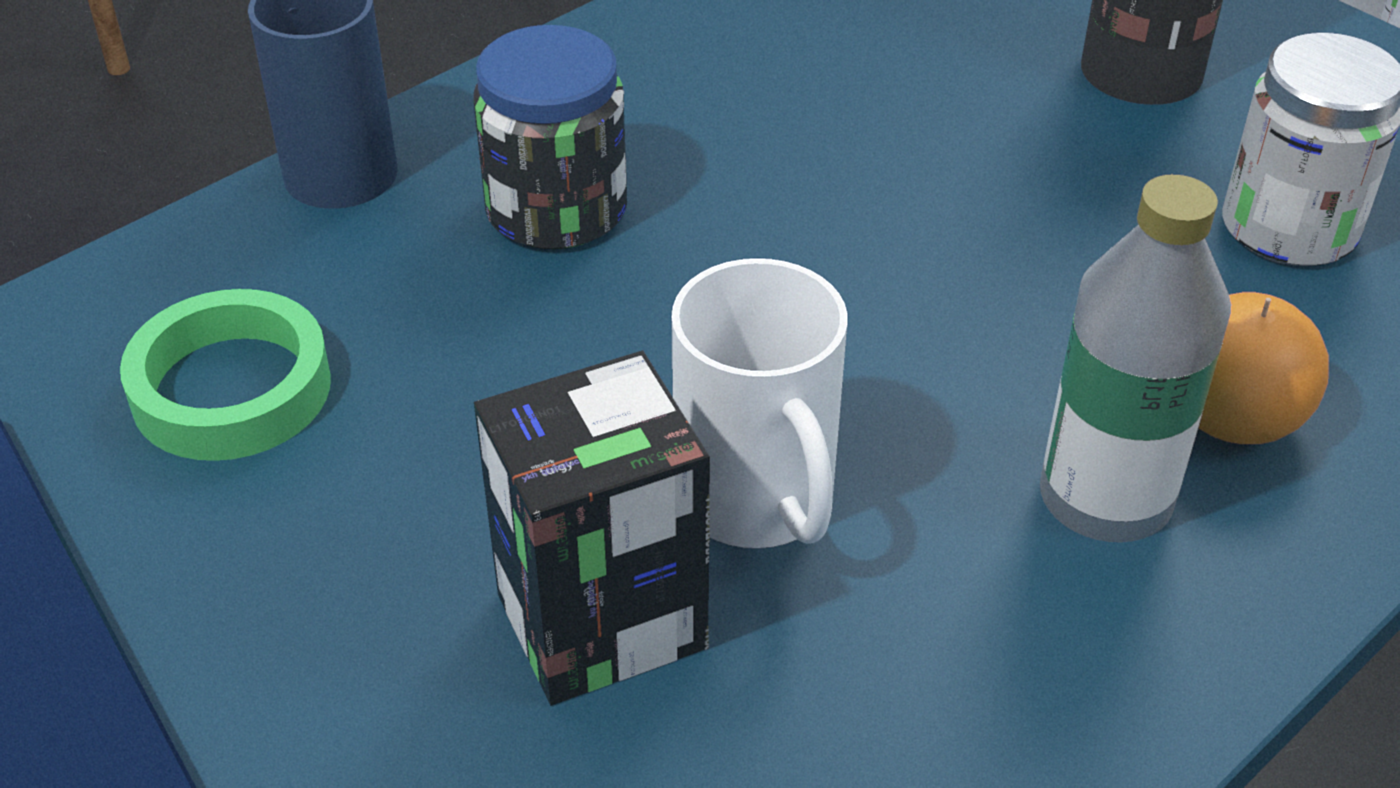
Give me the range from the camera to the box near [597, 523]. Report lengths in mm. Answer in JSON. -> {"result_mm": 678}
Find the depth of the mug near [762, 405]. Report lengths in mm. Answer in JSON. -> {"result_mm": 743}
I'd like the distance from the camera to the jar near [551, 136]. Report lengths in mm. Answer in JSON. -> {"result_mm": 902}
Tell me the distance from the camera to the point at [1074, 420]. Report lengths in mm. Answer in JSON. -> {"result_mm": 778}
